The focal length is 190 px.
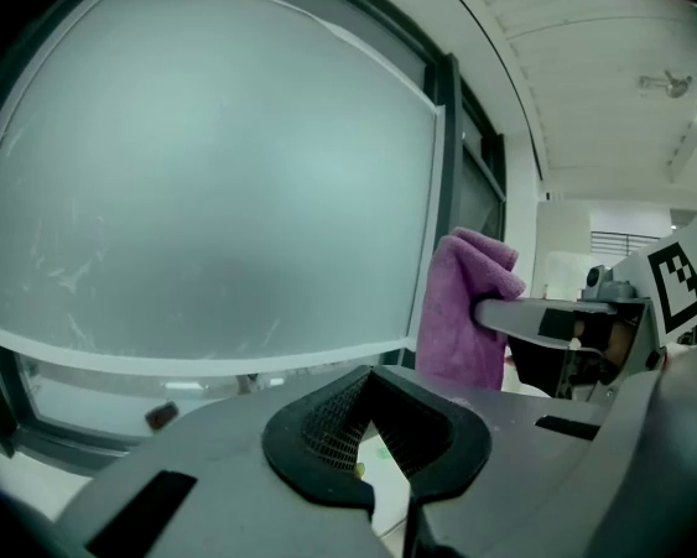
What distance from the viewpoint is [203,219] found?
355 mm

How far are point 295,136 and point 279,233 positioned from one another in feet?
0.90

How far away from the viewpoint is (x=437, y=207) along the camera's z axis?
0.72 m

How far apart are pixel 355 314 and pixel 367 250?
21.9 cm

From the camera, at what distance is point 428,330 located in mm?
134

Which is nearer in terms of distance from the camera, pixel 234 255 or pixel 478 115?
pixel 234 255

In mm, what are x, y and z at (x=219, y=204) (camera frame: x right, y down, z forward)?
(-296, -167, 369)

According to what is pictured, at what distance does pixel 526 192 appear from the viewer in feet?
3.47

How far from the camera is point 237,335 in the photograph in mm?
425

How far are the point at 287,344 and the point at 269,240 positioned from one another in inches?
11.24

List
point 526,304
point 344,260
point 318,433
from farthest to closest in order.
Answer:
point 344,260
point 526,304
point 318,433

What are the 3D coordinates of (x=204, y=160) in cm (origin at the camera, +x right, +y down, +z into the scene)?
(-33.3, -26.7, 33.0)

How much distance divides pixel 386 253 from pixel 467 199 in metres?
0.69

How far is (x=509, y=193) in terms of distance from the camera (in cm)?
116.9

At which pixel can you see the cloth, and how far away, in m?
(461, 312), 0.123 m

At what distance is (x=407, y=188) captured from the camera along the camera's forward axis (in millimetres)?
681

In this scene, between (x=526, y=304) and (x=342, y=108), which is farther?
(x=342, y=108)

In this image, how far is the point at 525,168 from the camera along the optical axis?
41.18 inches
